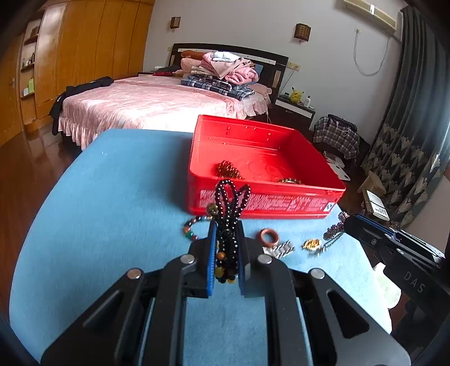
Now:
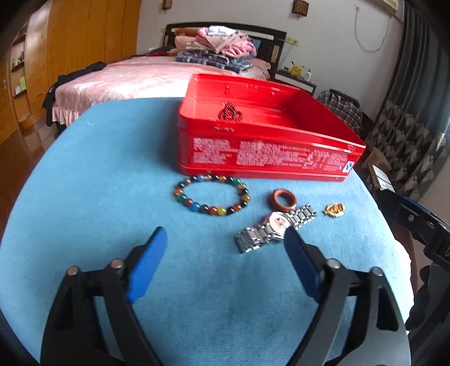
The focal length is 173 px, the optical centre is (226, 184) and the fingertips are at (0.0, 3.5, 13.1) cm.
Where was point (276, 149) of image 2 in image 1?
[264, 198]
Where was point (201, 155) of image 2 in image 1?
[205, 202]
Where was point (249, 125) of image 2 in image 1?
[243, 182]
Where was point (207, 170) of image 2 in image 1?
[209, 212]
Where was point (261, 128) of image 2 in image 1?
[252, 183]
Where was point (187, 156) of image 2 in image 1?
[194, 201]
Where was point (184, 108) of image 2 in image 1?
[192, 164]
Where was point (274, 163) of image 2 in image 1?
[263, 208]
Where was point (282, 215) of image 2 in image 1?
[266, 250]
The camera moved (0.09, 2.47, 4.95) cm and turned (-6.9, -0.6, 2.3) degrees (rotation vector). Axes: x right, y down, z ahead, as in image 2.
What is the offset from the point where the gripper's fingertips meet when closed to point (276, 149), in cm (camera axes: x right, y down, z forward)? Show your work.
In image 1: (264, 198)
Lens distortion: small
Corrected for the turn = (264, 198) rotated by (6.9, 0.6, -2.3) degrees = (266, 176)
Shift in y = 176 - 149 = 27 px
Pixels from centre = 176 - 184 = -8 px
Depth = (focal length × move down - pixels from centre × move ahead) / shift = (173 × 2.47 - (-8) × 4.95) / 27 = (427.31 - (-39.6)) / 27 = 466.91 / 27 = 17.3 cm
Right of the camera ≈ 5.2 cm
Down from the camera ≈ -3.7 cm
Offset = (right, down, depth) - fingertips = (5.2, -3.7, 17.3) - (0.0, 3.5, 13.1) = (5.2, -7.2, 4.2) cm
Would closing now pinch that exact spot? no
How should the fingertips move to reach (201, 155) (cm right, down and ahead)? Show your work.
In image 1: (205, 202)
Lens distortion: small
Corrected for the turn = (205, 202) rotated by (6.9, 0.6, -2.3) degrees = (207, 182)
Shift in y = 182 - 155 = 27 px
Pixels from centre = 182 - 184 = -2 px
Depth = (focal length × move down - pixels from centre × move ahead) / shift = (173 × 2.47 - (-2) × 4.95) / 27 = (427.31 - (-9.9)) / 27 = 437.21 / 27 = 16.2 cm
Right of the camera = (x - centre x) × depth / focal length = (201 - 226) × 16.2 / 173 = -2.3 cm
Down from the camera = (y - centre y) × depth / focal length = (155 - 184) × 16.2 / 173 = -2.7 cm
Offset = (right, down, depth) - fingertips = (-2.3, -2.7, 16.2) - (0.0, 3.5, 13.1) = (-2.3, -6.2, 3.1) cm
Would closing now pinch that exact spot? no
